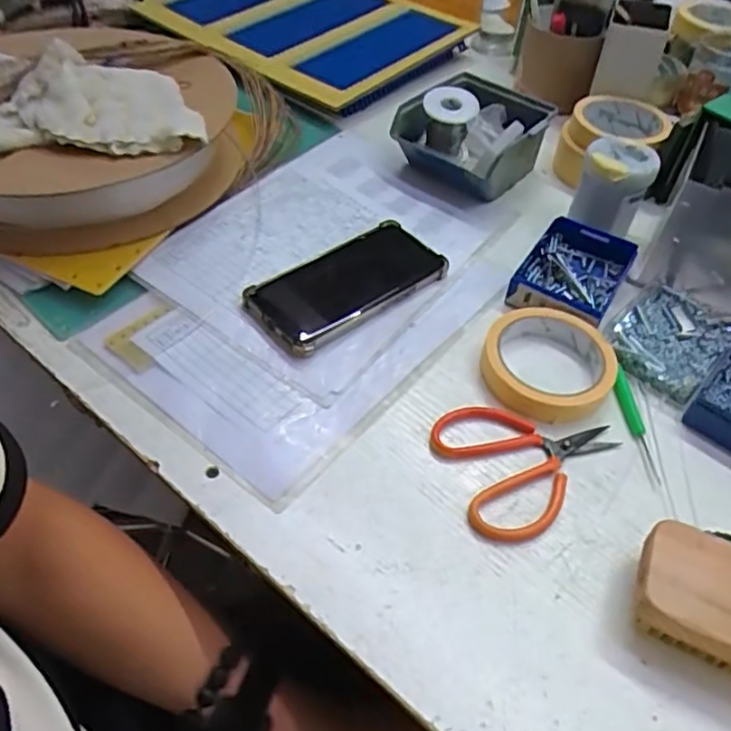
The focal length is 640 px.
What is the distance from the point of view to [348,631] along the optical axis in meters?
0.353

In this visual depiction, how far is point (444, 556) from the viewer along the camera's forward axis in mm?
384

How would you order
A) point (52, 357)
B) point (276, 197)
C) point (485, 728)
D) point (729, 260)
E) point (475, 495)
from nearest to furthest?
point (485, 728) → point (475, 495) → point (52, 357) → point (729, 260) → point (276, 197)

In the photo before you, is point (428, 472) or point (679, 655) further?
point (428, 472)

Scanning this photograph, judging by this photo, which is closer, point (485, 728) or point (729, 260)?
point (485, 728)

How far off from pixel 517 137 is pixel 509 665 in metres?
0.469

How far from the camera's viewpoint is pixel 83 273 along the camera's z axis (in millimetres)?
509

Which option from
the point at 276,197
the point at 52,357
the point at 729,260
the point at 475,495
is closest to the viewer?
the point at 475,495

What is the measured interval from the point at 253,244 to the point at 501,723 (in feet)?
1.371

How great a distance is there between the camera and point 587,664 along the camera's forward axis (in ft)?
1.138

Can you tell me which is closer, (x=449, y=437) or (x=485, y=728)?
(x=485, y=728)

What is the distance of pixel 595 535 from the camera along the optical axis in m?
0.399

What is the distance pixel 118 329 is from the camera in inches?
19.48

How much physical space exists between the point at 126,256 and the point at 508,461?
0.348m

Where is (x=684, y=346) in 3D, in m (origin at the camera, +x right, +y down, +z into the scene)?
(0.251, -0.015, 0.499)

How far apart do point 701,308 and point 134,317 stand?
0.462 m

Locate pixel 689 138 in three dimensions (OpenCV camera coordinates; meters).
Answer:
(0.303, -0.212, 0.594)

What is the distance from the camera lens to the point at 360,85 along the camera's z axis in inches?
29.97

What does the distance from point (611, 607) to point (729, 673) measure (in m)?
0.065

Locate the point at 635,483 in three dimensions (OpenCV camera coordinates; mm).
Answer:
(183, 80, 430)

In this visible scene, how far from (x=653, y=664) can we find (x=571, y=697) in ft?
0.171

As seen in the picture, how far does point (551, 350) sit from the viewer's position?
509 mm

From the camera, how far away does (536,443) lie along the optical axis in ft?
1.445
